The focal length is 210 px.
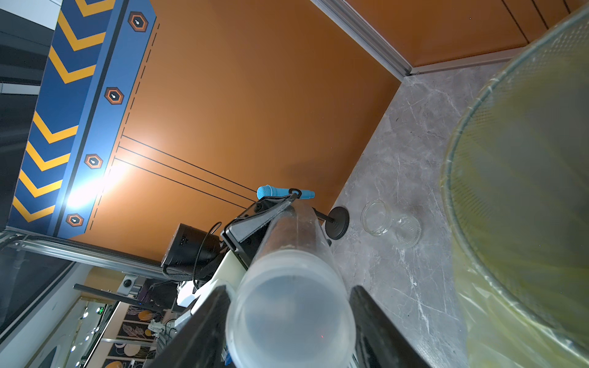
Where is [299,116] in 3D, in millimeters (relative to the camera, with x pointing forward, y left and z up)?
(733, -40, 209)

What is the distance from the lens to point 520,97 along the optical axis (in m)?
0.206

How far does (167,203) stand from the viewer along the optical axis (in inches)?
27.83

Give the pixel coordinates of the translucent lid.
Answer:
(289, 319)

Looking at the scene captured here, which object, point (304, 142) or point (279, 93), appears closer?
point (279, 93)

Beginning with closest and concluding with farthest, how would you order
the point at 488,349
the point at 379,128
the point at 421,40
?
the point at 488,349
the point at 421,40
the point at 379,128

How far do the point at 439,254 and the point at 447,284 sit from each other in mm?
54

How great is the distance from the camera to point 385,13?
595 millimetres

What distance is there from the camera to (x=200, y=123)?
0.658 meters

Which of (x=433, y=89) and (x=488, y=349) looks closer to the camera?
(x=488, y=349)

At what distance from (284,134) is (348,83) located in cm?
29.0

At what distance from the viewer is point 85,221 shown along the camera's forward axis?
0.657 meters

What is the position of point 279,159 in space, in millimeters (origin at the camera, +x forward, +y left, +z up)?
(762, 32, 68)

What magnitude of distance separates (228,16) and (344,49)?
14.95 inches

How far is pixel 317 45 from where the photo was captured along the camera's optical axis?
679 millimetres

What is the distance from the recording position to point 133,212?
68.7cm

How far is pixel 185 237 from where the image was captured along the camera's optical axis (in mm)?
271
